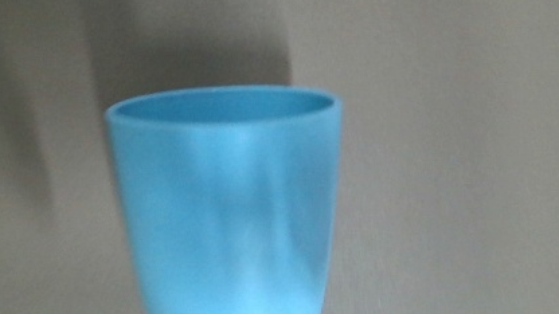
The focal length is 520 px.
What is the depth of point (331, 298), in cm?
23.8
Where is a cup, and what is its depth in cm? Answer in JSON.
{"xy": [227, 169], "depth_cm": 16.0}
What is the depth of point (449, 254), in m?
0.24
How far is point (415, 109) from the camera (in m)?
0.23
